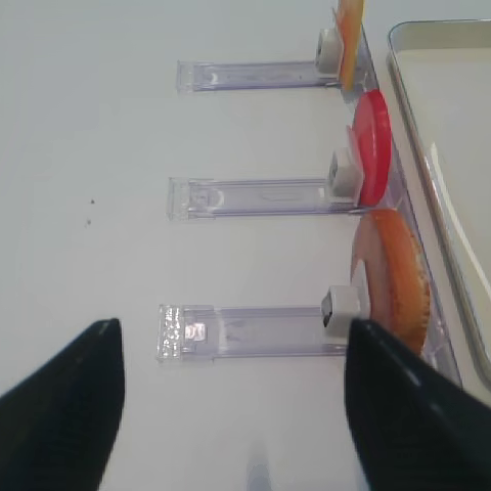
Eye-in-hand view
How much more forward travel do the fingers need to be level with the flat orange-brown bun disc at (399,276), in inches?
4.4in
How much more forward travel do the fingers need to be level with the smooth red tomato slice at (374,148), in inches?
9.3in
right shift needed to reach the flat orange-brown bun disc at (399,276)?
yes
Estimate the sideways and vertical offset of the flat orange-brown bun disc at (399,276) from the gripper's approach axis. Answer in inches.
3.2in to the right, then 1.7in down
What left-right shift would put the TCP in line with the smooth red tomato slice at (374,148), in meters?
0.100m to the right
